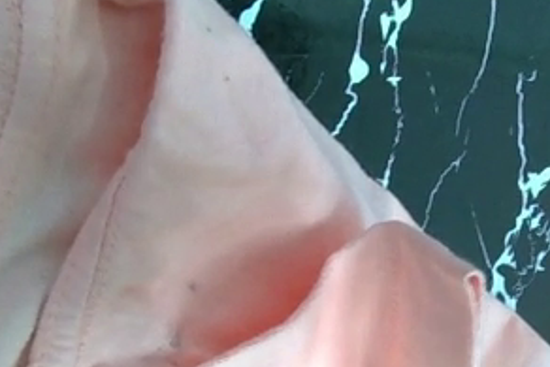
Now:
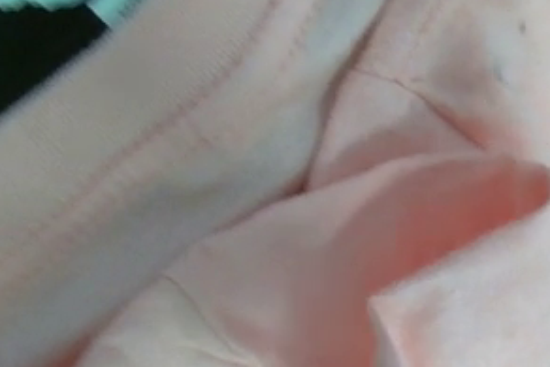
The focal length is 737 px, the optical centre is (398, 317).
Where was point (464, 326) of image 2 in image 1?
out of view
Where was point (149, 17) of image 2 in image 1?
out of view
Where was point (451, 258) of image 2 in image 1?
out of view
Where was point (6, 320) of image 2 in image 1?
out of view
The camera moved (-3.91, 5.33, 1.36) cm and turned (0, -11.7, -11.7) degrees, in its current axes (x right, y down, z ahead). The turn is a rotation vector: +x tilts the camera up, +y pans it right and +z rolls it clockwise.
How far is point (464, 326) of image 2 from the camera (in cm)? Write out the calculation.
Same point in image 1: out of view, so can't triangulate
Depth by eye ≈ 15.8 cm
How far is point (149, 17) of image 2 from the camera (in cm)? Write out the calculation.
Same point in image 1: out of view, so can't triangulate
Depth by eye ≈ 13.4 cm
